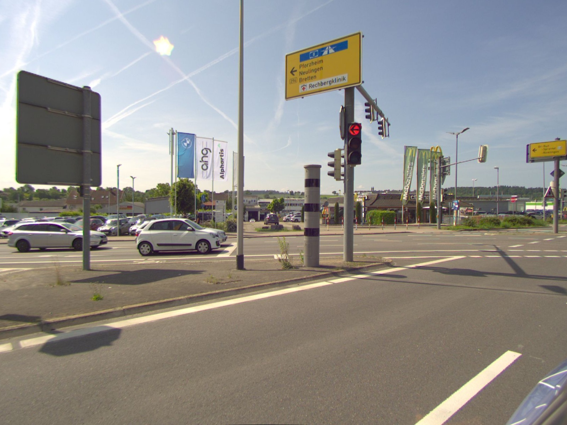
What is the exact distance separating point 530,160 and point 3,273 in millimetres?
30528

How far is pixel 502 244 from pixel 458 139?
1935 centimetres

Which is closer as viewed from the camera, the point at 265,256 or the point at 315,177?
the point at 315,177

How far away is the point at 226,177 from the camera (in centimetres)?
3201

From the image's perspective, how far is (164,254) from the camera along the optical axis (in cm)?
1522

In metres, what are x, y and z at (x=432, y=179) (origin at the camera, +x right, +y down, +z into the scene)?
(19.12, -4.13, 46.26)

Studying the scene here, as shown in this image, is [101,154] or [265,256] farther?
[265,256]

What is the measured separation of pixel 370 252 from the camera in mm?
13780

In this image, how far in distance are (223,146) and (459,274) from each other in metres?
26.4

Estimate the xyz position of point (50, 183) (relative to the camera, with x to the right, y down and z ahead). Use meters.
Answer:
(-6.39, -0.78, 9.36)

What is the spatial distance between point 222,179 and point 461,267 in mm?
24768

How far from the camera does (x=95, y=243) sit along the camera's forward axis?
18.0 m

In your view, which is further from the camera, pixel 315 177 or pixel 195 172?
pixel 195 172

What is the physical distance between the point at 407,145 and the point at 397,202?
42.9ft

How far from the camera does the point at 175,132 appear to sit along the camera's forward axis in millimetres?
27581

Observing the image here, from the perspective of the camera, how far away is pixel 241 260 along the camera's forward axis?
37.0 feet

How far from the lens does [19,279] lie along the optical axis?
877 cm

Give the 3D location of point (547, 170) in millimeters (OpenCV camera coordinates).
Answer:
(32369, -4964, 44720)

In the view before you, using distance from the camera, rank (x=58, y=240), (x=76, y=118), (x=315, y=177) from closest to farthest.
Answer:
(x=315, y=177) < (x=76, y=118) < (x=58, y=240)

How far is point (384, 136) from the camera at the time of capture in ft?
60.1

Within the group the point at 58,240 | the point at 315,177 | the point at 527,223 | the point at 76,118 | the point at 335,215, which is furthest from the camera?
the point at 335,215

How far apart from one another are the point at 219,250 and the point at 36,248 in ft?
32.6

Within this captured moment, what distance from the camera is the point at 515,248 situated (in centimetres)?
1433
